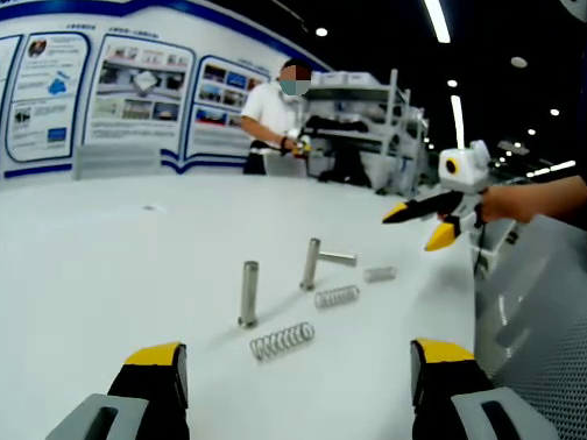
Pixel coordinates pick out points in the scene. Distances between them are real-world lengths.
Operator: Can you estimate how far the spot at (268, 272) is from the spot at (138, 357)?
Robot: approximately 0.224 meters
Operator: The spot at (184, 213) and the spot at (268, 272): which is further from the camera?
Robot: the spot at (184, 213)
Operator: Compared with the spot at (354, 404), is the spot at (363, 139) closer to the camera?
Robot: nope
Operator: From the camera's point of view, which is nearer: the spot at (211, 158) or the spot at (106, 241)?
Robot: the spot at (106, 241)
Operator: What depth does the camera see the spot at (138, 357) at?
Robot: approximately 0.076 meters
